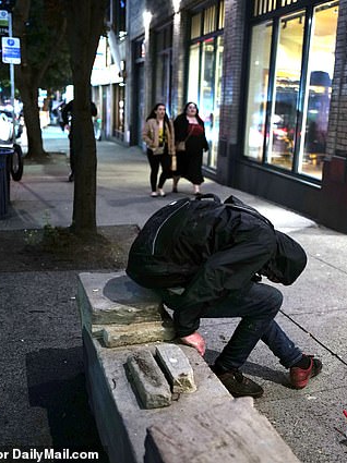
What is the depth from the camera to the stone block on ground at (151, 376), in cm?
252.3
